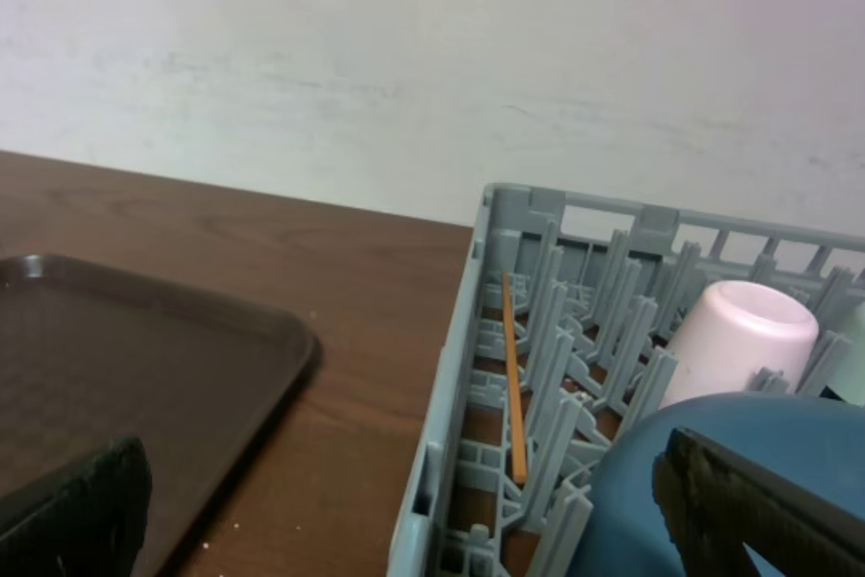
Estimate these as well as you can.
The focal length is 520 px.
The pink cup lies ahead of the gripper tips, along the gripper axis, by 16.7 cm.
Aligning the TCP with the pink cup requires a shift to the right.
